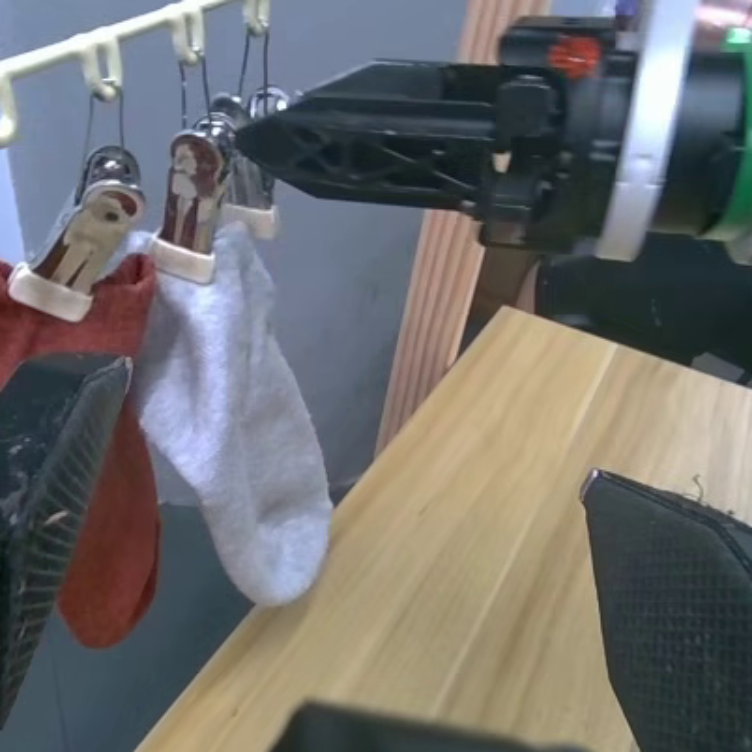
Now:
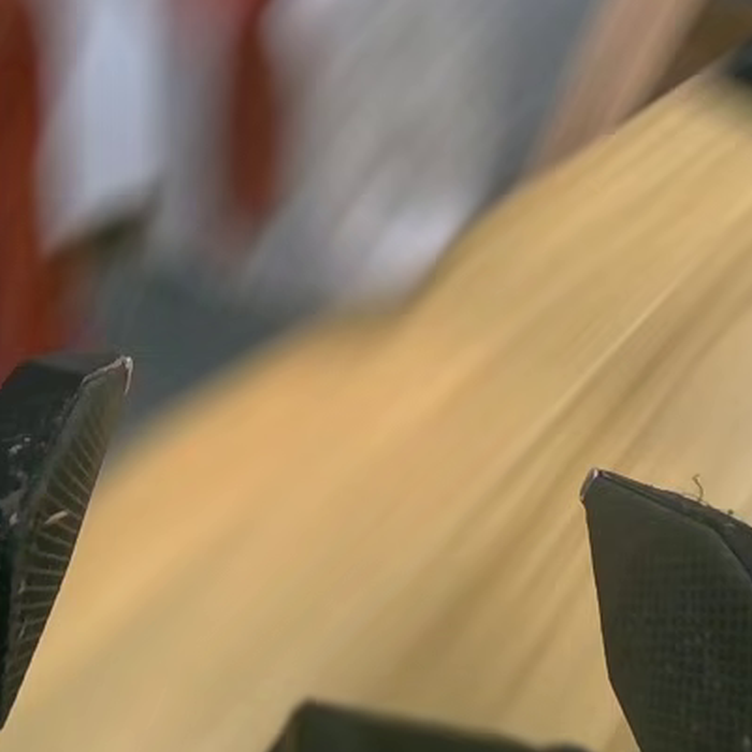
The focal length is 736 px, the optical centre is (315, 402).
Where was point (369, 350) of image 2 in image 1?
hidden
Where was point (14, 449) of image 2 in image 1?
on the gripper
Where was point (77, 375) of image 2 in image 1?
on the gripper
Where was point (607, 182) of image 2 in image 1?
[494, 482]
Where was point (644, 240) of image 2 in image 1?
[536, 542]
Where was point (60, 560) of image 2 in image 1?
on the gripper
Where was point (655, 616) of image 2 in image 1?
on the gripper
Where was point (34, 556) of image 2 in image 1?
on the gripper
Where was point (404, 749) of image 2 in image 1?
on the gripper
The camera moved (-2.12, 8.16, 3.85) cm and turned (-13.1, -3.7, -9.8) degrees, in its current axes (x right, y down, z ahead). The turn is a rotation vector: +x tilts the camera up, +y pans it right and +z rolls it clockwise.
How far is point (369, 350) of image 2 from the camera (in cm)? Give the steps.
Match in image 1: hidden, so can't triangulate
Estimated depth ≈ 29.8 cm
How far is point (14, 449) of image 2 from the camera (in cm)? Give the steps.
Match in image 1: it moves with the camera, so can't triangulate
Estimated depth ≈ 6.9 cm
